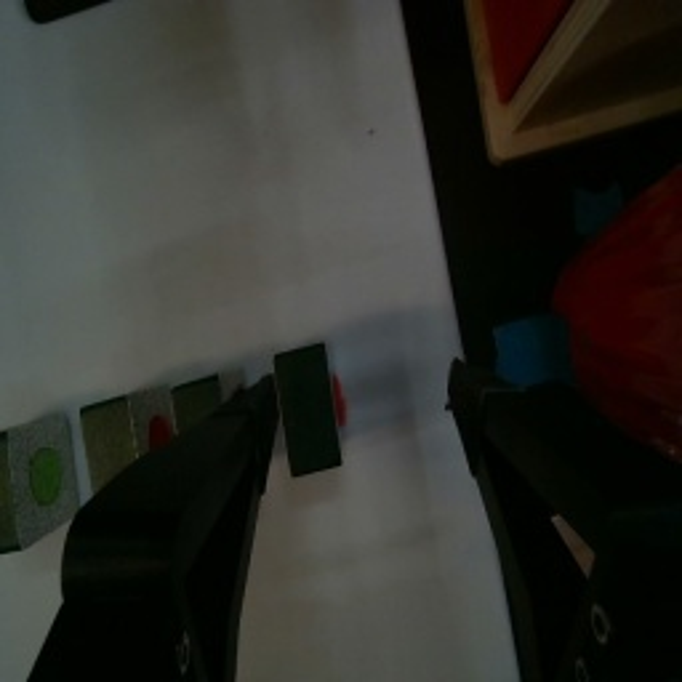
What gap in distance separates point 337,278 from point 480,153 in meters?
0.079

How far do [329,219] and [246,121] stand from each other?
5.2 centimetres

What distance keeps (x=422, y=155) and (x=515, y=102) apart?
43mm

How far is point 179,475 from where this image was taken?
0.085 metres

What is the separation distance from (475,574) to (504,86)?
16.6 cm

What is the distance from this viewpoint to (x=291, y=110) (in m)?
0.194

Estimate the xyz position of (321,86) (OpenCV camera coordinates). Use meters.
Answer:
(-0.011, -0.089, 0.193)

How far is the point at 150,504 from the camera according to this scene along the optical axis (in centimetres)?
7.7

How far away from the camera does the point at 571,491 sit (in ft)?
0.263

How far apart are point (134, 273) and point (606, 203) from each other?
22.1cm

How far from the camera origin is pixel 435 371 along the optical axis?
0.193 m

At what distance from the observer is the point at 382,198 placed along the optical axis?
0.632 feet

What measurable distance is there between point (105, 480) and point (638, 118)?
0.259m

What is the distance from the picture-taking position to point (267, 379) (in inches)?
5.47

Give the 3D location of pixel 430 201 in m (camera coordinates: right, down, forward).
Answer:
(0.040, -0.049, 0.192)

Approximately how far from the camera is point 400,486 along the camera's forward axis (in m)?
0.194

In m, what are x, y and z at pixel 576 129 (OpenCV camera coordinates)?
(0.106, -0.072, 0.187)

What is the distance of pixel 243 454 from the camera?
11.1 centimetres
